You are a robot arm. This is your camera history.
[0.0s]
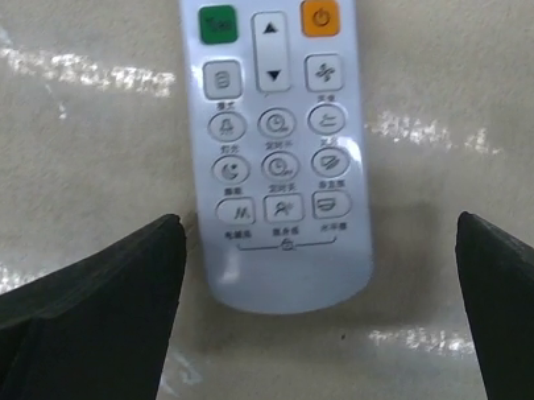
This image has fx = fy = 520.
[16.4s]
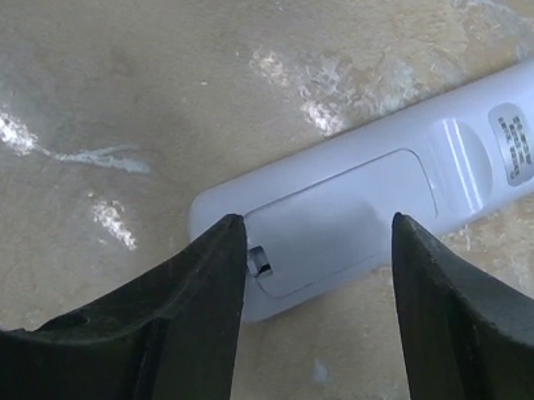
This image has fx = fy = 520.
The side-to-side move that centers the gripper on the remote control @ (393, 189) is 0.9 inches right.
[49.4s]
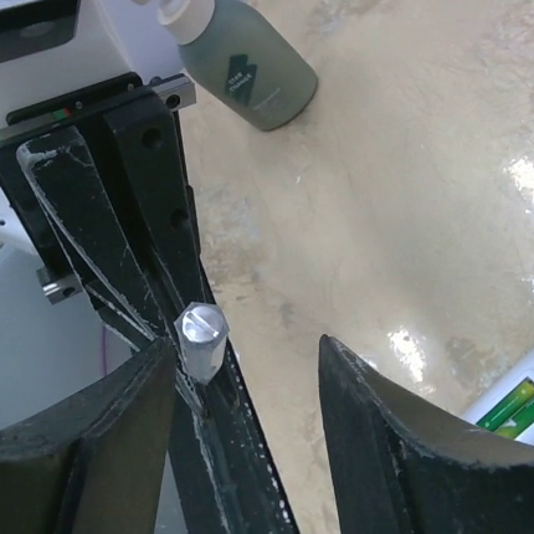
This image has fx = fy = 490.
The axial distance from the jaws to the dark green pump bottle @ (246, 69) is 13.7 inches.
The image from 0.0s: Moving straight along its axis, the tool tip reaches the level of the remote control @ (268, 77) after 0.8 inches.
